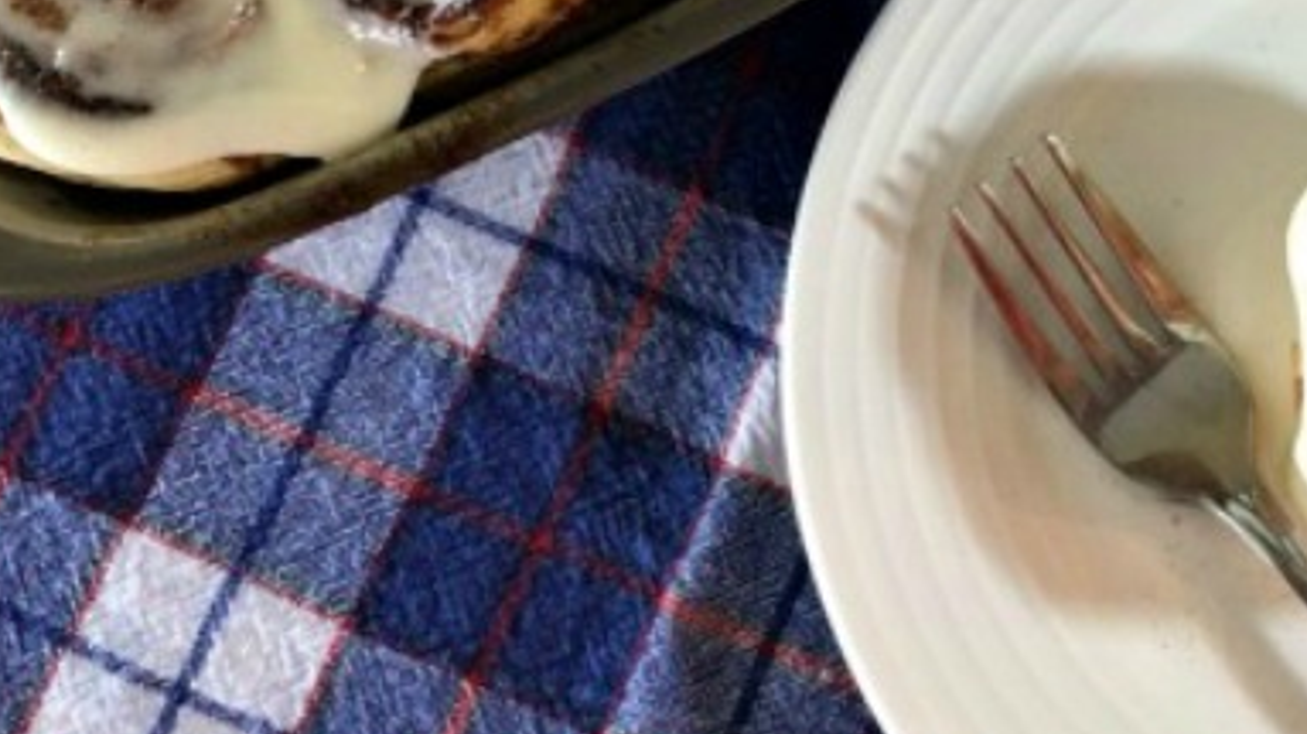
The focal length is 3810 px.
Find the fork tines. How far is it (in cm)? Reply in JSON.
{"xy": [1073, 281], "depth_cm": 56.1}
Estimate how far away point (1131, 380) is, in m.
0.559
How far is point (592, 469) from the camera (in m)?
0.573
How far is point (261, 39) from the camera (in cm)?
49.3
